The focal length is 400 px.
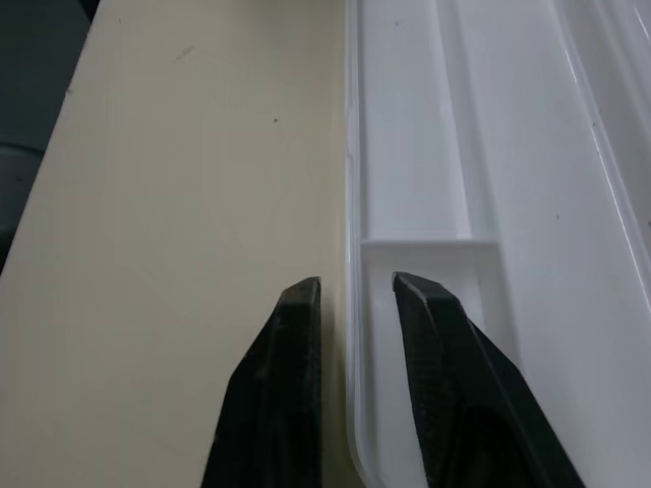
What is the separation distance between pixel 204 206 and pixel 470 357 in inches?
3.50

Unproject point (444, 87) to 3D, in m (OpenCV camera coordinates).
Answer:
(0.042, -0.055, 0.138)

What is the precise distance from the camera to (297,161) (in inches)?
5.07

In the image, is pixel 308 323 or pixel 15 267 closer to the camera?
pixel 308 323

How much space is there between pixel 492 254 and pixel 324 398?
6.2 centimetres

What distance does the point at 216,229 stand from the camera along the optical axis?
0.395 feet

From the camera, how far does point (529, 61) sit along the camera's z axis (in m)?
0.142

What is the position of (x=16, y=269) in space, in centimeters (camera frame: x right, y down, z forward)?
(-9.2, 0.7, 11.9)

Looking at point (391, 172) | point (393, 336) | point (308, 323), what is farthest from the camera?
point (391, 172)

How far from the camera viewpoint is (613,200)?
0.119m

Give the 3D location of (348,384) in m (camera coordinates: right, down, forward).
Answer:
(0.006, 0.032, 0.092)

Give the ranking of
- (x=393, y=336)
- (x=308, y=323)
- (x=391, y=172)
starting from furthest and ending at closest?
(x=391, y=172) → (x=393, y=336) → (x=308, y=323)

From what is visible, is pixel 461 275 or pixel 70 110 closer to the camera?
pixel 461 275

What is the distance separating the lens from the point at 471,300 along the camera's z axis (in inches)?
4.16

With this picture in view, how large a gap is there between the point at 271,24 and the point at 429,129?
7.7 centimetres

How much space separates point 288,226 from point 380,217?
0.028 m

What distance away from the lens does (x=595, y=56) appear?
5.47 inches

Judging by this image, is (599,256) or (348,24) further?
(348,24)

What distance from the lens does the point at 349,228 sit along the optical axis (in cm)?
11.7

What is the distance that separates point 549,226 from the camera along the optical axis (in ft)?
0.383

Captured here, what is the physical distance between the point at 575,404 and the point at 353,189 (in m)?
0.082

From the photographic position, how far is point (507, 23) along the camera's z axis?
0.149 m

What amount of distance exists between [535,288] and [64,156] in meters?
0.155
